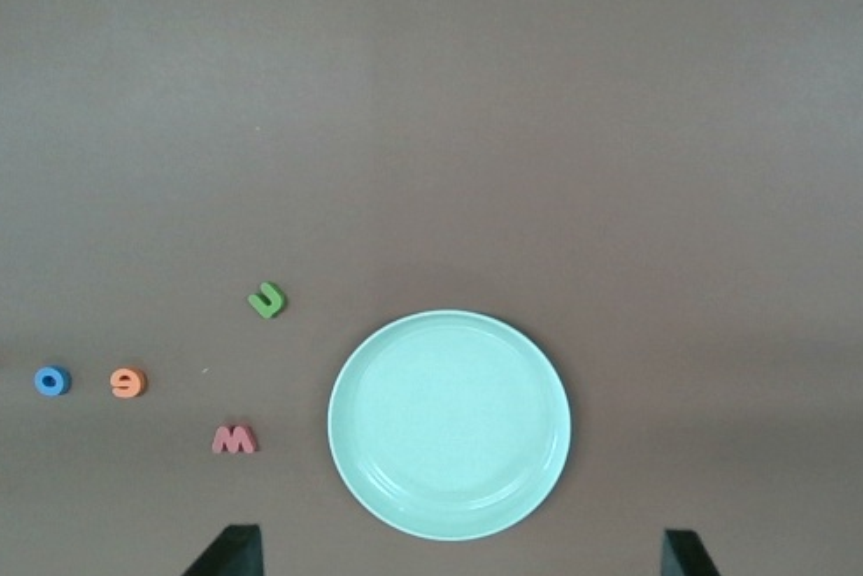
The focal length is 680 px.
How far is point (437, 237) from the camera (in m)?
0.55
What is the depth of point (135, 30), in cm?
53.0
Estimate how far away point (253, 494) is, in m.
0.59
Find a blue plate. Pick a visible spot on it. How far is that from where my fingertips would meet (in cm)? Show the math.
Where the fingertips would meet: pixel (468, 545), depth ≈ 16.4 cm
Blue plate: pixel (448, 404), depth ≈ 57.1 cm
Ahead = object depth - fingertip depth = 57.1 - 16.4 = 40.7 cm
Right of the fingertips ≈ -4.4 cm
Down from the fingertips ≈ 3.0 cm
Distance = √(ahead² + right² + down²) = √(40.7² + (-4.4)² + 3.0²) = 41.0 cm
